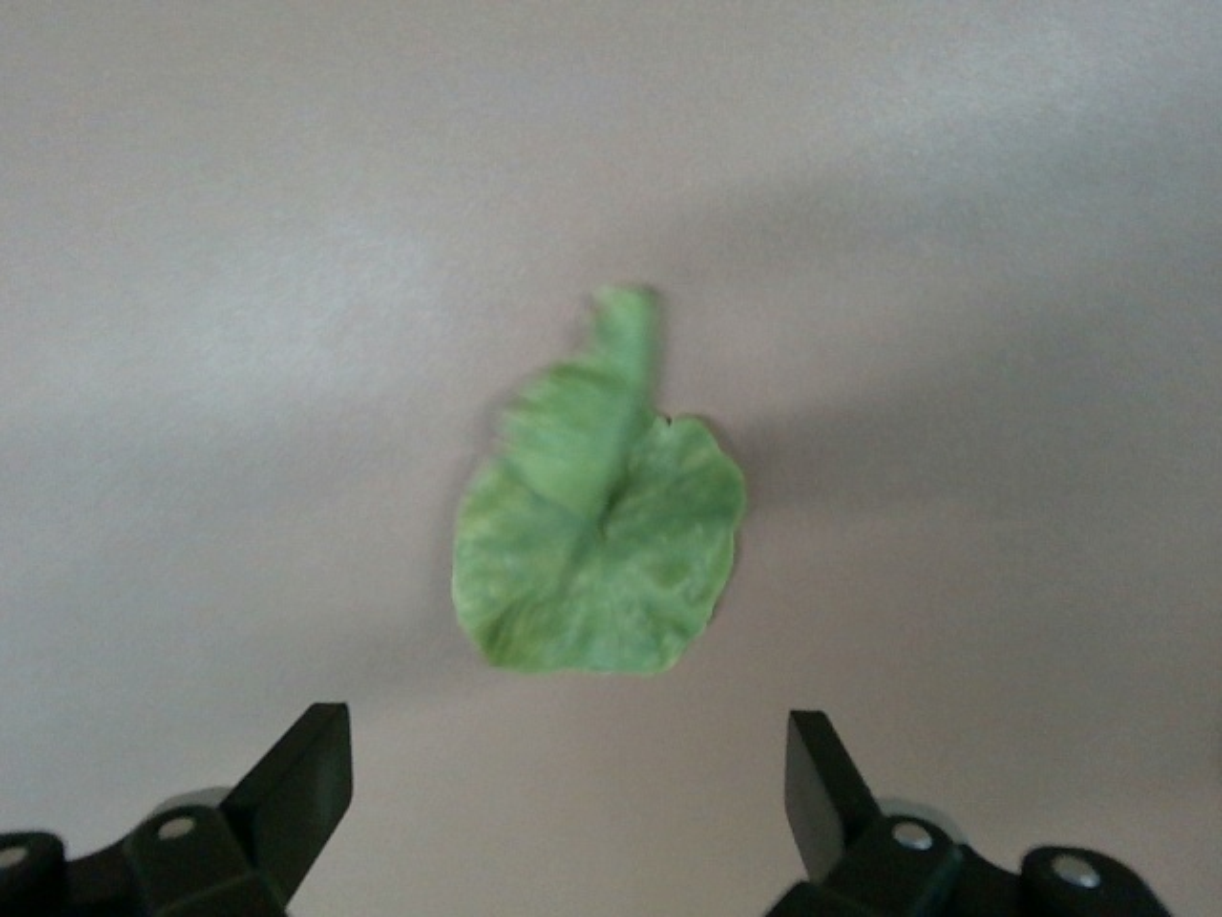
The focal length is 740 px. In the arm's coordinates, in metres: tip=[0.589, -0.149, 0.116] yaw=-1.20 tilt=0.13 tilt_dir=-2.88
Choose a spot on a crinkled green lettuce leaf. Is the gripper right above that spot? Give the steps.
Crinkled green lettuce leaf: at (600, 520)
Going straight down, the gripper lands at: (594, 563)
Error right in the picture ≈ 0.002 m
Error up in the picture ≈ 0.017 m
Picture right, in the arm's axes = (cos(yaw), sin(yaw)) = (cos(-1.20), sin(-1.20)) = (0.362, -0.932)
Picture up, in the arm's axes = (-sin(yaw), cos(yaw)) = (0.932, 0.362)
Move = error right × picture right + error up × picture up = 0.002 × (0.362, -0.932) + 0.017 × (0.932, 0.362) = (0.017, 0.004) m
Goal = tip + move = (0.589, -0.149) + (0.017, 0.004) = (0.606, -0.145) m
Length of the move = √(0.017² + 0.004²) = 0.017 m
Lined up (within 0.02 m)? 0.017 < 0.02, so yes
